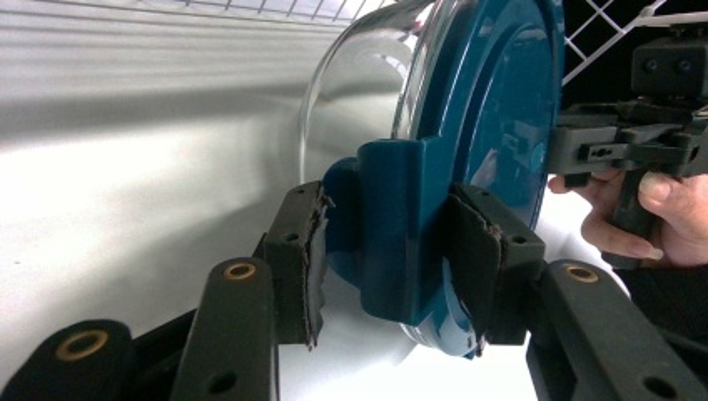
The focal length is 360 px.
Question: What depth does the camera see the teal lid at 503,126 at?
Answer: approx. 15.1 cm

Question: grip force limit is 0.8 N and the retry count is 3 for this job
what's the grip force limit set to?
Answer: 0.8 N

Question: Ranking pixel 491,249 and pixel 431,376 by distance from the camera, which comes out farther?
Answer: pixel 431,376

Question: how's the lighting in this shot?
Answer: it's bright, with some washed-out white areas near the bottom.

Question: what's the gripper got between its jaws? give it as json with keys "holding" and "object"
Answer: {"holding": true, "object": "teal tab on the lid of a clear container"}

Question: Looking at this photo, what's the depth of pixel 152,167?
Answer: approx. 14.0 cm

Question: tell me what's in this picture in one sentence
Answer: a black gripper pinches the teal tab on a clear container's lid over a pale surface, while a hand holds another black device on the right.

